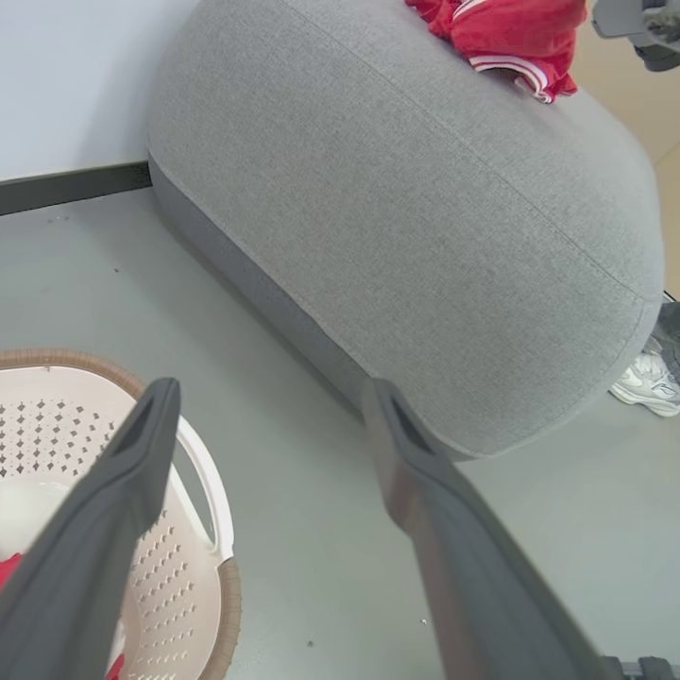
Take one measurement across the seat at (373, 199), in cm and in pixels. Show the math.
Real span ≈ 54.4 cm
Opposite edges: (151, 88), (646, 337)
Apparent span = √((646 − 151)² + (337 − 88)²) = 554 px
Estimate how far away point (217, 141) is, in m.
0.48
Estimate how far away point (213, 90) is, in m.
0.46
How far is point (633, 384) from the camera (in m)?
0.94
